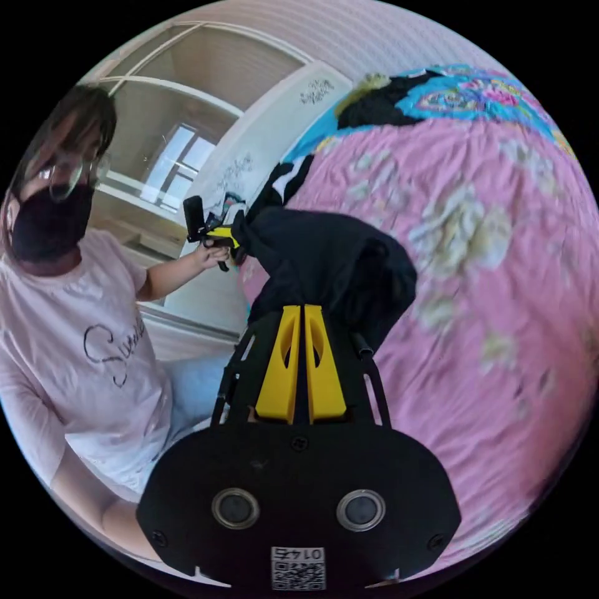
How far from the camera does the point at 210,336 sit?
1.765 m

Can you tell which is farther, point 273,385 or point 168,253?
point 168,253

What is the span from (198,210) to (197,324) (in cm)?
161.5

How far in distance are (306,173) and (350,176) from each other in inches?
13.80

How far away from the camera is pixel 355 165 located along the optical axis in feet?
1.366

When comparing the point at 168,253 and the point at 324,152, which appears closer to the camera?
the point at 324,152

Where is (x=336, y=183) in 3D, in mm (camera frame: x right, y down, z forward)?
(111, -387, 467)

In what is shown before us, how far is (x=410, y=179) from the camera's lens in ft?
0.897

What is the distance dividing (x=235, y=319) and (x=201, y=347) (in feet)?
1.608

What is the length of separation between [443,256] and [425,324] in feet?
0.356

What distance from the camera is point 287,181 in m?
0.654

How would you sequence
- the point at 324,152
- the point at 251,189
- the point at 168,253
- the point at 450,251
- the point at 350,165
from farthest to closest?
the point at 168,253 → the point at 251,189 → the point at 324,152 → the point at 350,165 → the point at 450,251

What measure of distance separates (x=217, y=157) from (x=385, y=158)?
1225 millimetres

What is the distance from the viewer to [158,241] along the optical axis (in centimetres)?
272.6

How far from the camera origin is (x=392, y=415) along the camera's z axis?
191mm

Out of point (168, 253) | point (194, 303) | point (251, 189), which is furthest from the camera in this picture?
point (168, 253)

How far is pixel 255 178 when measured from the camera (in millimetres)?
1053

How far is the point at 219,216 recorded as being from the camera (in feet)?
2.801

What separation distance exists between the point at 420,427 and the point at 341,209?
484 millimetres

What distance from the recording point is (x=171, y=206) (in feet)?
3.412

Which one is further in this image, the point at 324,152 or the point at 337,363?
the point at 324,152

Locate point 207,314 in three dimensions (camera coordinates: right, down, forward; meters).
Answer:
(-0.982, 0.084, 1.687)

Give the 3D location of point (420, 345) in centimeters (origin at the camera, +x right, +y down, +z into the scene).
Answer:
(16.0, 5.2, 19.7)
